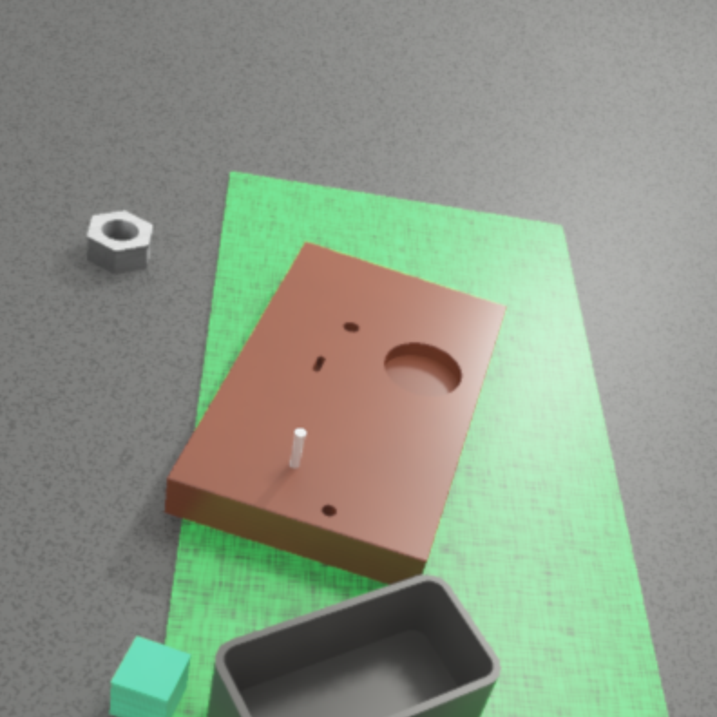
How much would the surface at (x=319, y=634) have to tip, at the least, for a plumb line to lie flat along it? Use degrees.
~0 deg.
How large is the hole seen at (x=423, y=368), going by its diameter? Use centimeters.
~4.2 cm.
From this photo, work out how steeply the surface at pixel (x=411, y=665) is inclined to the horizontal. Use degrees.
~0 deg.
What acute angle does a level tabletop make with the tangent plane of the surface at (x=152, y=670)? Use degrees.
~0 deg.
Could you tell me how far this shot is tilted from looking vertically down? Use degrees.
~50 deg.
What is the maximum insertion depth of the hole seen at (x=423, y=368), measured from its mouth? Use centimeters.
~0.9 cm.
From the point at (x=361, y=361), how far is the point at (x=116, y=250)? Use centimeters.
~15.2 cm.
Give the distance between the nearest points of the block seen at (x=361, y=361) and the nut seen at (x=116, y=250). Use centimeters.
~7.8 cm.
